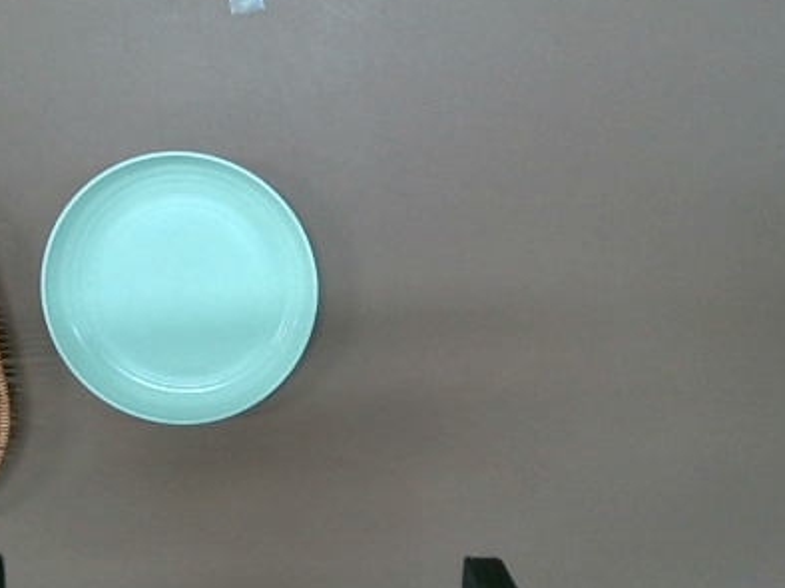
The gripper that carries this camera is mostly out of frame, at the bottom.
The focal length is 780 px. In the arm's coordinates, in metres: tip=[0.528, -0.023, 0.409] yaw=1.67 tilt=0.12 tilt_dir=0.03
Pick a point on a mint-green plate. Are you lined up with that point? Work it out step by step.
Mint-green plate: pixel (180, 278)
Where the gripper would land: (275, 252)
Offset right in the image ≈ -0.071 m
Offset up in the image ≈ -0.018 m
Image right, in the arm's axes = (cos(yaw), sin(yaw)) = (cos(1.67), sin(1.67)) = (-0.099, 0.995)
Image up, in the arm's axes = (-sin(yaw), cos(yaw)) = (-0.995, -0.099)
Move = offset right × image right + offset up × image up = -0.071 × (-0.099, 0.995) + (-0.018) × (-0.995, -0.099) = (0.025, -0.069) m
Goal = tip + move = (0.528, -0.023) + (0.025, -0.069) = (0.553, -0.092) m
Length of the move = √(0.025² + (-0.069)²) = 0.073 m
Lined up (within 0.02 m)? 0.073 ≥ 0.02, so no
